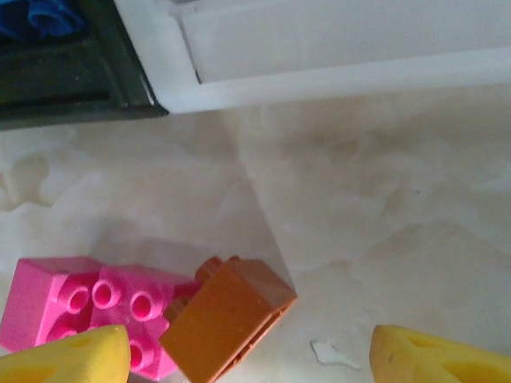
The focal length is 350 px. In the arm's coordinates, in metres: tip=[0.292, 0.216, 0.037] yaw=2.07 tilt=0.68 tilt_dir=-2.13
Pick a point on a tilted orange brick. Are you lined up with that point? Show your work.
Tilted orange brick: pixel (229, 322)
Spot straight below the gripper: (250, 343)
Offset right in the picture ≈ -0.004 m
Offset up in the picture ≈ 0.006 m
Picture right, in the arm's axes = (cos(yaw), sin(yaw)) = (cos(2.07), sin(2.07)) = (-0.479, 0.878)
Picture up, in the arm's axes = (-sin(yaw), cos(yaw)) = (-0.878, -0.479)
Move = offset right × picture right + offset up × picture up = -0.004 × (-0.479, 0.878) + 0.006 × (-0.878, -0.479) = (-0.003, -0.006) m
Target = tip + move = (0.292, 0.216) + (-0.003, -0.006) = (0.289, 0.210) m
Length of the move = √((-0.003)² + (-0.006)²) = 0.007 m
Lined up (within 0.02 m)? 0.007 < 0.02, so yes
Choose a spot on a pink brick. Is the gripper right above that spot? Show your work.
Pink brick: pixel (87, 305)
Spot straight below the gripper: (250, 343)
Offset right in the picture ≈ -0.066 m
Offset up in the picture ≈ 0.005 m
Picture right, in the arm's axes = (cos(yaw), sin(yaw)) = (cos(2.07), sin(2.07)) = (-0.479, 0.878)
Picture up, in the arm's axes = (-sin(yaw), cos(yaw)) = (-0.878, -0.479)
Move = offset right × picture right + offset up × picture up = -0.066 × (-0.479, 0.878) + 0.005 × (-0.878, -0.479) = (0.027, -0.060) m
Target = tip + move = (0.292, 0.216) + (0.027, -0.060) = (0.319, 0.156) m
Length of the move = √(0.027² + (-0.060)²) = 0.066 m
Lined up (within 0.02 m)? 0.066 ≥ 0.02, so no
